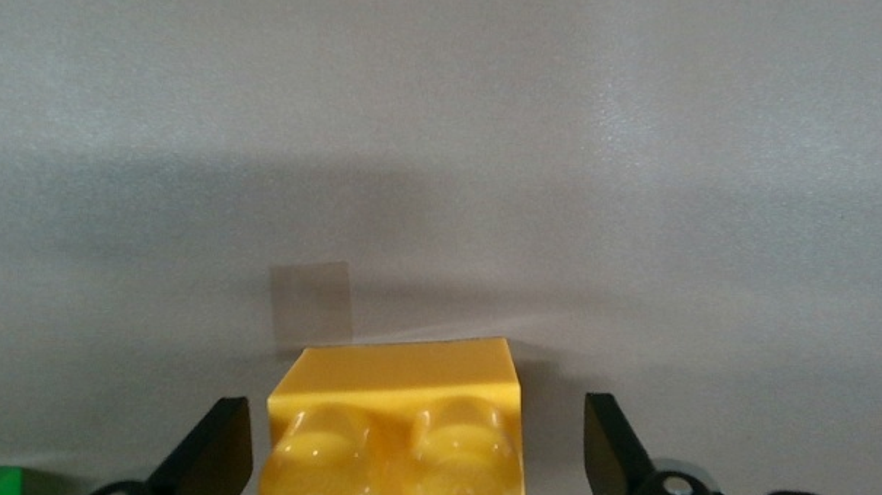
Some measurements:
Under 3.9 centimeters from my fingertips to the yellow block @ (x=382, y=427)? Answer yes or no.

yes

